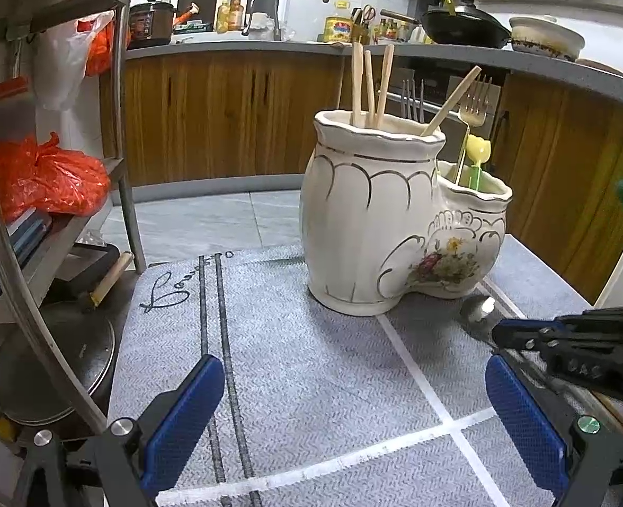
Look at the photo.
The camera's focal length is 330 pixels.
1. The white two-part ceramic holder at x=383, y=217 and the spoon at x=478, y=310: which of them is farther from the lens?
The spoon is further.
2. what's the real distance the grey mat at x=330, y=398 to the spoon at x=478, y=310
About 15.3 cm, straight-line.
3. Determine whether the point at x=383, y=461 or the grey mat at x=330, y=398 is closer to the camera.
The point at x=383, y=461 is closer.
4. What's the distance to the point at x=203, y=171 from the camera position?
Approximately 156.4 cm.
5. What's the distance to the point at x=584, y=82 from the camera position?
Approximately 35.0 cm.
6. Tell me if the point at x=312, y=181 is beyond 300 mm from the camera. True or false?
false
